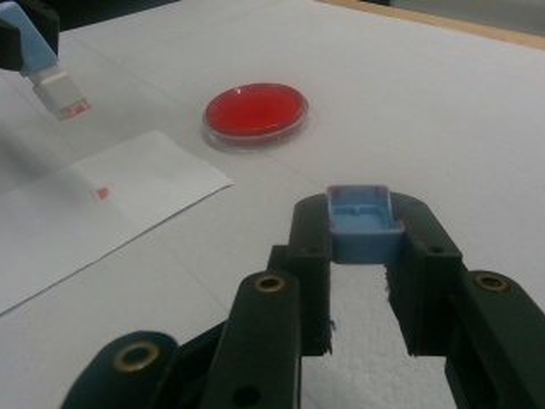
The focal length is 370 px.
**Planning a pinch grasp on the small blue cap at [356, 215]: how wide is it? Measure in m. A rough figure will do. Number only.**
0.02

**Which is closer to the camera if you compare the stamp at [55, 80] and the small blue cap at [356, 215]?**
small blue cap

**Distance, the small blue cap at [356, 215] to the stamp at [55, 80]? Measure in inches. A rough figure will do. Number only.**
7

